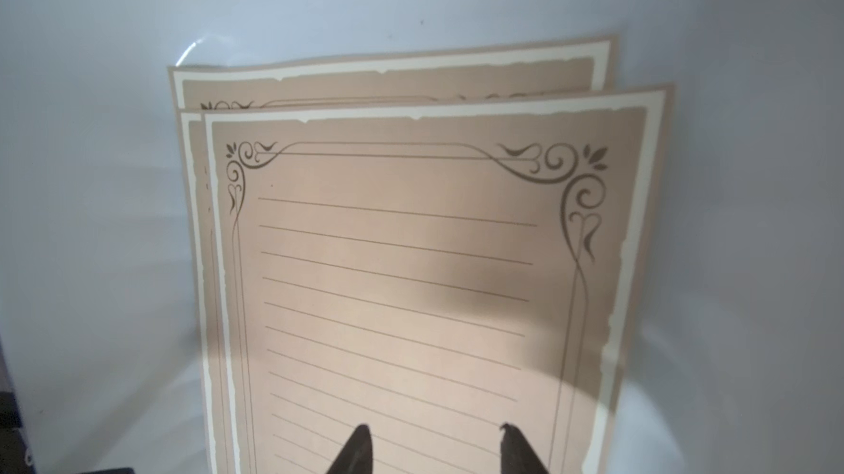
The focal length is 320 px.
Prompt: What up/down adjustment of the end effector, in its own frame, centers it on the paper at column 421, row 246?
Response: Up by 3.7 centimeters.

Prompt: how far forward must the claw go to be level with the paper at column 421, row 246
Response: 4.7 centimeters.

